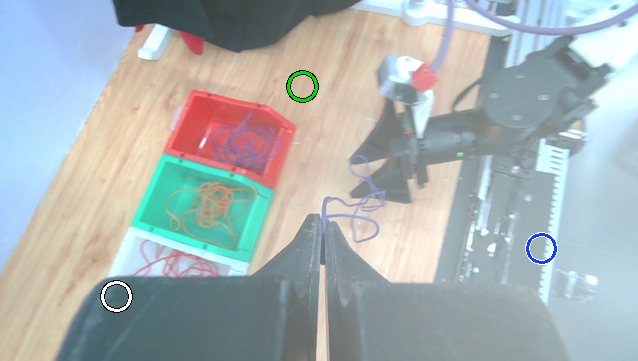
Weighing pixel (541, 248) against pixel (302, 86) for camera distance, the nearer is pixel (541, 248).
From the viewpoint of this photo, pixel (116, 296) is 3.3 cm away.
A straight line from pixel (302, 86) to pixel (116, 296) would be 61.8 cm long.
